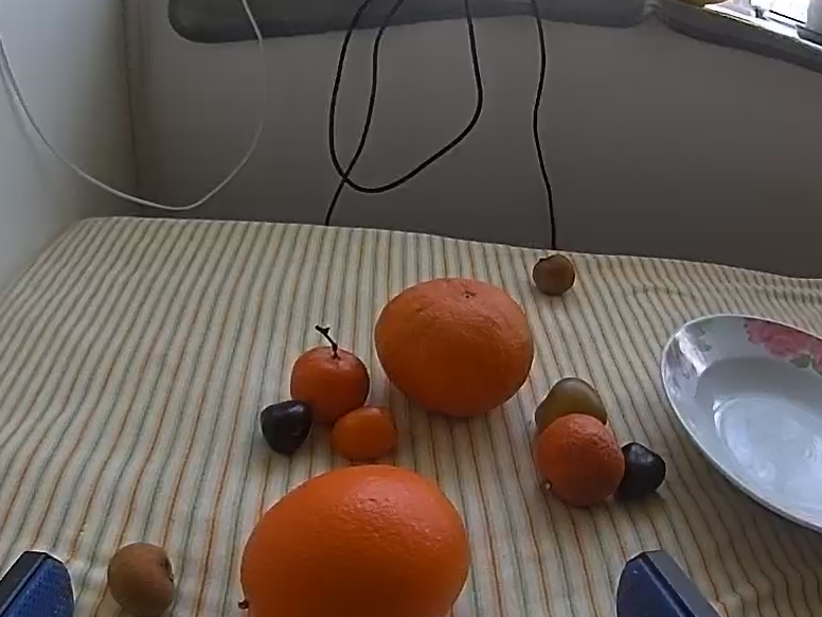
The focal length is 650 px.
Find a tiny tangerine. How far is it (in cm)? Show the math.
Location: (332, 378)
Edge pixels: (302, 354), (356, 409)
Size in the image = sqrt((356 - 302)^2 + (409 - 354)^2) = 77 px
Actual size ≈ 3.5 cm
Depth = focal length * actual size / size in the image = 650 * 3.5 / 77 = 29.5 cm
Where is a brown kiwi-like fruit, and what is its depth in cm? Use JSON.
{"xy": [572, 398], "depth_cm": 28.1}
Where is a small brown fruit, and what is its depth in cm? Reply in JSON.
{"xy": [137, 575], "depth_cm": 20.7}
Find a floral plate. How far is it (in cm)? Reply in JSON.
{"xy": [790, 417], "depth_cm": 30.3}
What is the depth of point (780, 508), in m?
0.215
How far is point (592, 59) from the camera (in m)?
0.491
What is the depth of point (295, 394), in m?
0.299
